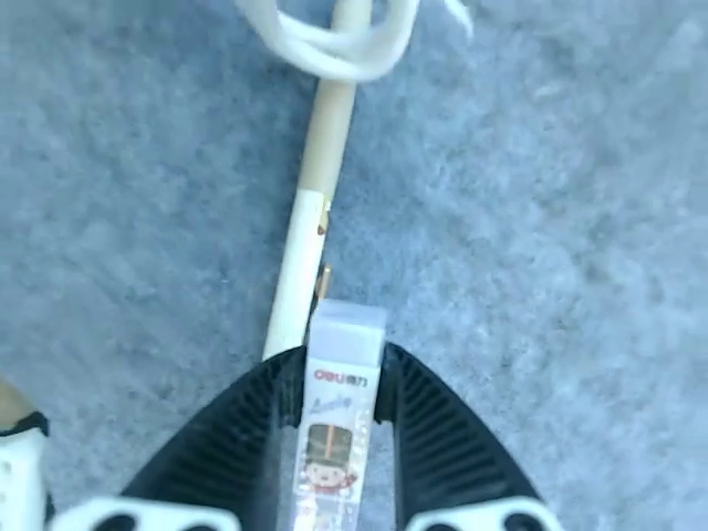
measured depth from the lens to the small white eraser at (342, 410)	4.6 inches
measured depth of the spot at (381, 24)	5.6 inches
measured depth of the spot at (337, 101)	5.6 inches
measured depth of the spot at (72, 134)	6.0 inches
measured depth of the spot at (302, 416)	4.6 inches
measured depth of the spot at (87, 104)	6.0 inches
